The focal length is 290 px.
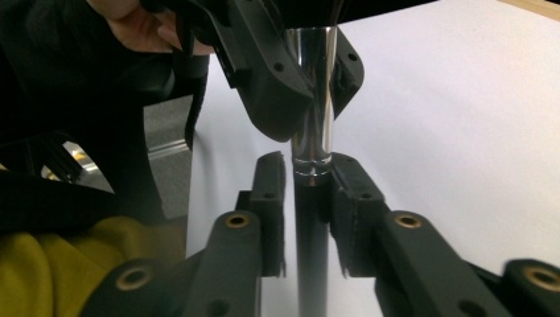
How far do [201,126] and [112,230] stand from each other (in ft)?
0.50

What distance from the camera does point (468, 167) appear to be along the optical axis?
0.24m

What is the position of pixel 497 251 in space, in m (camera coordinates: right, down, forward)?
(0.144, 0.062, 0.188)

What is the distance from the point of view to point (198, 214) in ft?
0.82

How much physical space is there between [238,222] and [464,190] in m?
0.22

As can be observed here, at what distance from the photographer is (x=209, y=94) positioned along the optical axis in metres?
0.40

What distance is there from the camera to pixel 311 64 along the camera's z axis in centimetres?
7.1

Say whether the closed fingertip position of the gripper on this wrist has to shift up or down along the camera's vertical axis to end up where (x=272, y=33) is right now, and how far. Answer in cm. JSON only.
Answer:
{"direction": "up", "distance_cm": 3.8}

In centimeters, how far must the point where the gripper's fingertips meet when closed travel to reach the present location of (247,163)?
18.0

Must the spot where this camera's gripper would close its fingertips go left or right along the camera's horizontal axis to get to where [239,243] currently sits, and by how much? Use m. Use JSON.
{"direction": "left", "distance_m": 0.017}

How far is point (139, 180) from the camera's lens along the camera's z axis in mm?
433

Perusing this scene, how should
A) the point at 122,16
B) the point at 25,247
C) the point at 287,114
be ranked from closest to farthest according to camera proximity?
the point at 287,114 → the point at 122,16 → the point at 25,247

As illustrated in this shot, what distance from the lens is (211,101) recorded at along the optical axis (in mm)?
387

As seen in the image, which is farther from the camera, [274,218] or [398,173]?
[398,173]

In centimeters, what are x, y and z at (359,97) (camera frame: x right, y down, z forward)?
(9.4, -7.1, 33.7)

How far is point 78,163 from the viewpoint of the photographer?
4.754ft

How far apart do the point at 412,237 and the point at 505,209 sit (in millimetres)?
201

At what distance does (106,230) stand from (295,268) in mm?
235

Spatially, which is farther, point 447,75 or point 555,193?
point 447,75

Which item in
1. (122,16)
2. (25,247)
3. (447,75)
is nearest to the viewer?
(122,16)

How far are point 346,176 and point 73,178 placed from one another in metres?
1.61

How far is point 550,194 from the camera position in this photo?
211 mm

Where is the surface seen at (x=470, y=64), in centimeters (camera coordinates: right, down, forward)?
(23.3, -11.4, 34.7)

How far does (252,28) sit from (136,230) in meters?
0.31

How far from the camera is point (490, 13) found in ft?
1.42

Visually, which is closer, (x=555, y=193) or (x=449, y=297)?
(x=449, y=297)

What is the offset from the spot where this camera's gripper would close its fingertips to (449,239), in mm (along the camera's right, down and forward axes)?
(110, 51, 87)
